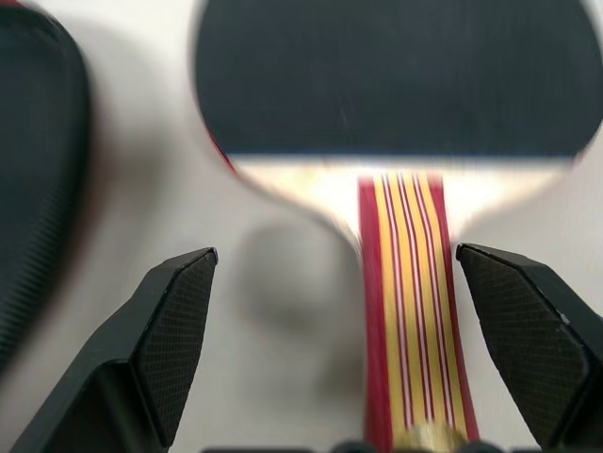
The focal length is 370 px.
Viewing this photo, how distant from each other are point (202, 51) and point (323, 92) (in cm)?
5.4

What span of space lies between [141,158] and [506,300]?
13.8cm

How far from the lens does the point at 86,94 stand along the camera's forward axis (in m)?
0.151

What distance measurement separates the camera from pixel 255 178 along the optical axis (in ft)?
0.407

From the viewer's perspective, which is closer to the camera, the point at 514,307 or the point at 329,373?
the point at 514,307

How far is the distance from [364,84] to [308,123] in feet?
0.106

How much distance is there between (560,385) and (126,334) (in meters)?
0.076

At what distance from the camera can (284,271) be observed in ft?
0.441

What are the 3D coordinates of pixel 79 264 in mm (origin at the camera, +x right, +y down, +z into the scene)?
(-79, 14, 134)

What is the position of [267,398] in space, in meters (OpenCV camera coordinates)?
(-0.009, 0.054, 0.115)

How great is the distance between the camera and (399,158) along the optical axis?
126 mm

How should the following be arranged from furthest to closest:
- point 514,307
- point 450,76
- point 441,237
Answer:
point 450,76
point 441,237
point 514,307

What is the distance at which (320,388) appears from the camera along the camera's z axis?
117 mm

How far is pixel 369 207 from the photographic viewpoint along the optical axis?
0.376 ft

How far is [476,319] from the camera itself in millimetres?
111

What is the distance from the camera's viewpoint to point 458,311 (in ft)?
0.365

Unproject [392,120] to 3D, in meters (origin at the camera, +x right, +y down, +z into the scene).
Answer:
(0.034, -0.037, 0.131)

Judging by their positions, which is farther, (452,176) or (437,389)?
(452,176)

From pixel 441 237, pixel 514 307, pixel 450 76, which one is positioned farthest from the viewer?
pixel 450 76

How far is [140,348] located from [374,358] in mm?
57

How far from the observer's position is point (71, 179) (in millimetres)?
138

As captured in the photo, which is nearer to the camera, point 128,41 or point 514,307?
point 514,307
